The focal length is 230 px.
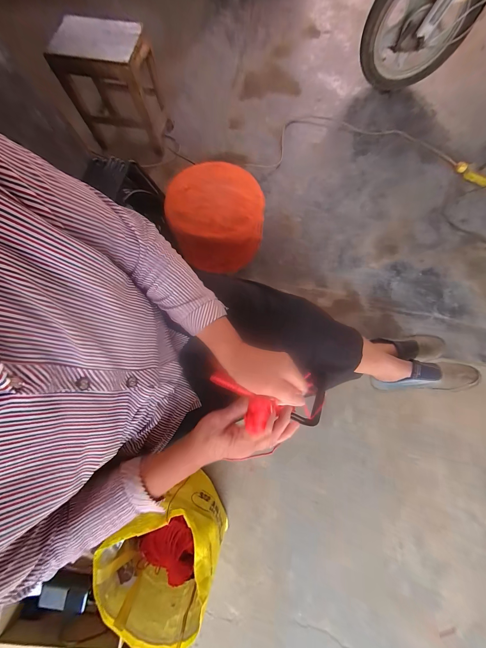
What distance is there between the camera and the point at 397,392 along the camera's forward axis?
0.75 m

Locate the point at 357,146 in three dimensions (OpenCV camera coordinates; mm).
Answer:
(524, -818, 1062)

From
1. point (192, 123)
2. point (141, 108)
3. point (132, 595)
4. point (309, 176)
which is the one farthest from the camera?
point (192, 123)

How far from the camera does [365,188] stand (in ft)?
3.20

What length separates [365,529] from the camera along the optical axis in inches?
26.76

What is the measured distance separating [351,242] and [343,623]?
1.19 meters

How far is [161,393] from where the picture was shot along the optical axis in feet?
1.22

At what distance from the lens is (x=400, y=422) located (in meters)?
0.74

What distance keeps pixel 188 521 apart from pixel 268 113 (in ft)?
5.12

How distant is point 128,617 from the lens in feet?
1.59

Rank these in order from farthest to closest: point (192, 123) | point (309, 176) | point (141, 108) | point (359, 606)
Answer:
point (192, 123)
point (309, 176)
point (141, 108)
point (359, 606)

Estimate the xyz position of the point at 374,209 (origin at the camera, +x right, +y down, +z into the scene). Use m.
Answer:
(0.544, -0.475, 0.956)

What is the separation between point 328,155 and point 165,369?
1.14 meters

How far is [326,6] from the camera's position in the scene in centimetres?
126.1

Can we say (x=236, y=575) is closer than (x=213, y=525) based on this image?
No

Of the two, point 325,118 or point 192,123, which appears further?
point 192,123

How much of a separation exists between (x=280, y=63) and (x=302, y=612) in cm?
225.2

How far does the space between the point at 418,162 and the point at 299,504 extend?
1391mm

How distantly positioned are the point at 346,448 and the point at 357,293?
1.773 feet

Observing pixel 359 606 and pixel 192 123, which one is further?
pixel 192 123

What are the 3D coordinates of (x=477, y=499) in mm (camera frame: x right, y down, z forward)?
(690, 517, 680)

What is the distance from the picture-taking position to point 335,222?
93.9 cm

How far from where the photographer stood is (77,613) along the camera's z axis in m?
0.63
